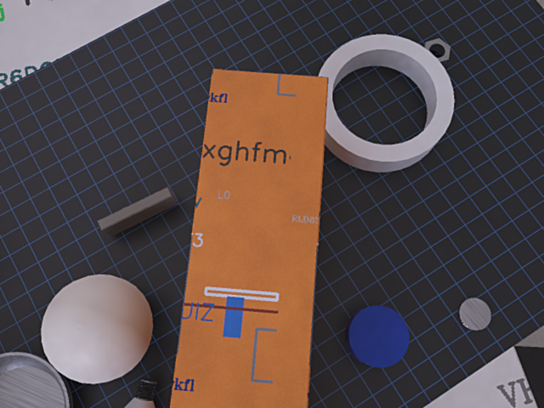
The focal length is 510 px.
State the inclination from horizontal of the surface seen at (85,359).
35°
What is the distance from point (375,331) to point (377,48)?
20.5 centimetres
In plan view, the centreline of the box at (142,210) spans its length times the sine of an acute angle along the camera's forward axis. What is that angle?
27°
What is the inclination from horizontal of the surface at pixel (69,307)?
24°
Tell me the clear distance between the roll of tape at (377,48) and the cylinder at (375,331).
9.9 centimetres
